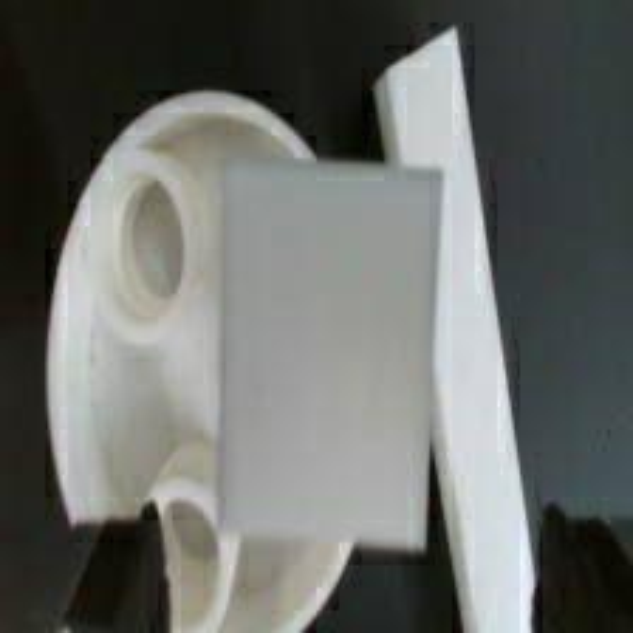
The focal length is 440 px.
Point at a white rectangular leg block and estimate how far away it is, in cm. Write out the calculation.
Pixel: (329, 269)
Edge pixels: (223, 349), (432, 358)
Apparent size = sqrt((432 - 223)^2 + (358 - 349)^2) = 209 px
Actual size ≈ 3.4 cm
Depth = focal length * actual size / apparent size = 440 * 3.4 / 209 = 7.2 cm
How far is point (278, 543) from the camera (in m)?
0.159
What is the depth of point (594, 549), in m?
0.071
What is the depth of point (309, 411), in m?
0.073
